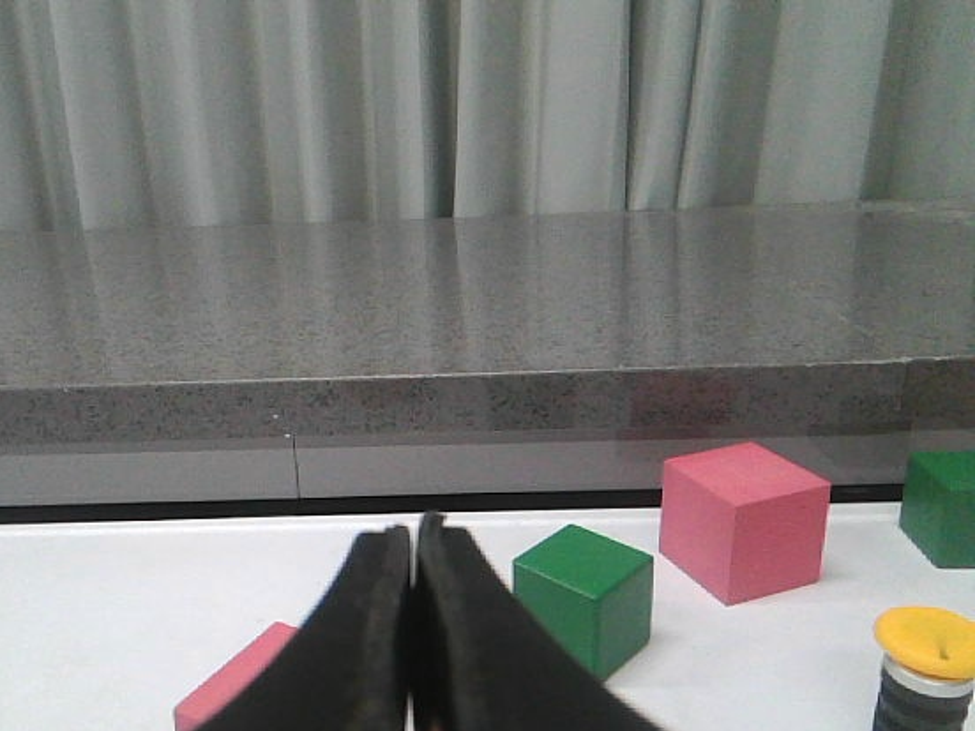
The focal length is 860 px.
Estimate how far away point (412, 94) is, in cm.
108.5
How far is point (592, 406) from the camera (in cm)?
53.3
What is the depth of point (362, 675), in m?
0.080
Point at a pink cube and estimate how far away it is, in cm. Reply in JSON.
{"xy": [746, 512], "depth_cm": 44.0}
